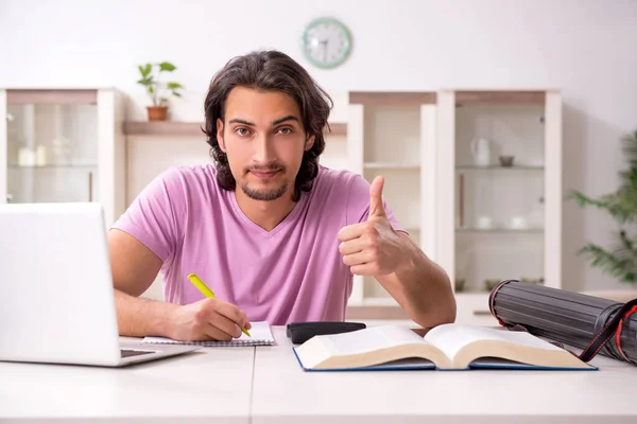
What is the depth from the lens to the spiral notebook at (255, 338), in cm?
140.0
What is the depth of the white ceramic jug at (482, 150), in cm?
445.7
